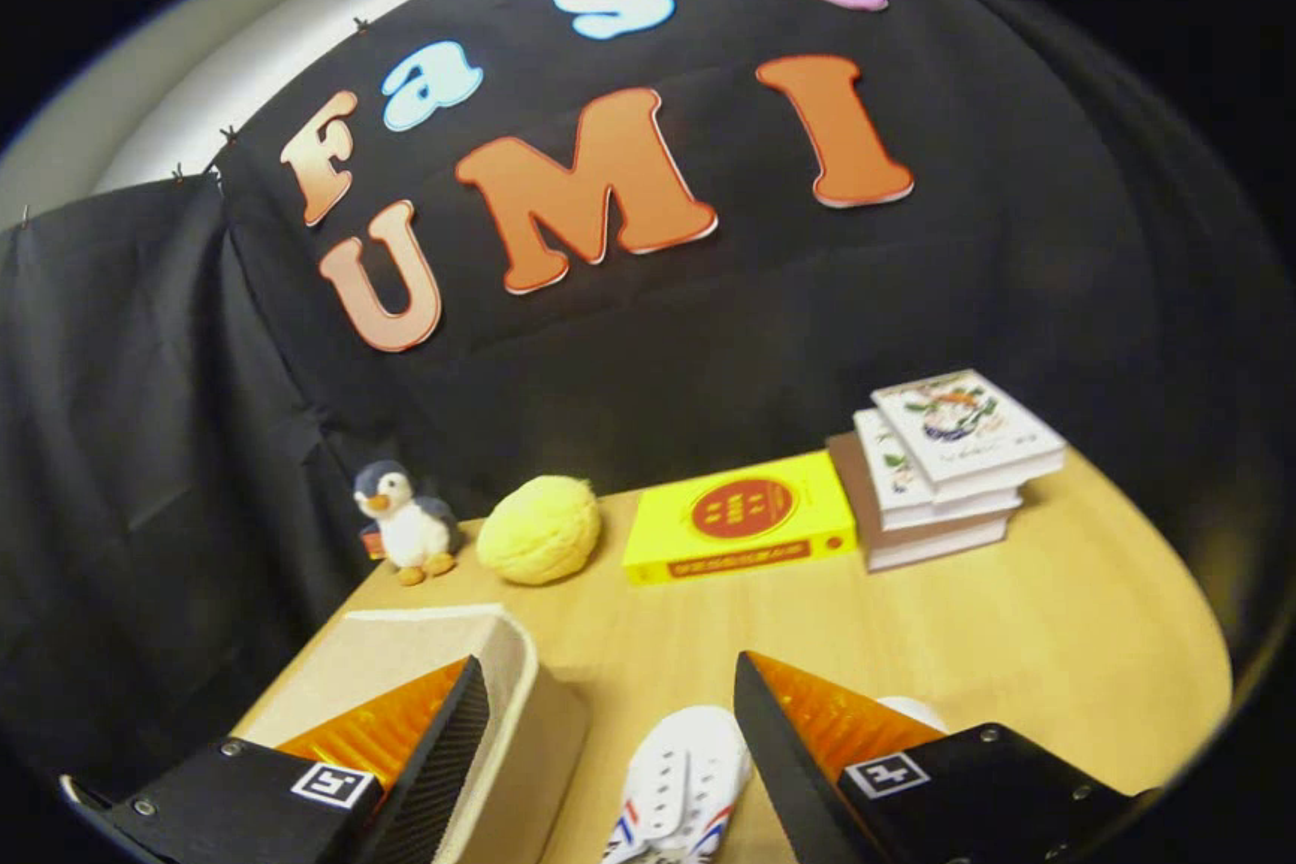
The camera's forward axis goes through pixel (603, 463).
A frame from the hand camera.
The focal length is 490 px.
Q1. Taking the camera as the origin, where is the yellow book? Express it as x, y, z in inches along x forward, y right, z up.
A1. (20.6, 6.2, -2.6)

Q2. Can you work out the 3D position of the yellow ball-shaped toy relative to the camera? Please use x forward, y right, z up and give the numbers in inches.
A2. (23.2, -3.3, -3.7)

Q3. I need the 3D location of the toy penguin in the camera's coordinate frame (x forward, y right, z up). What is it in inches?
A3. (28.8, -12.1, -3.8)

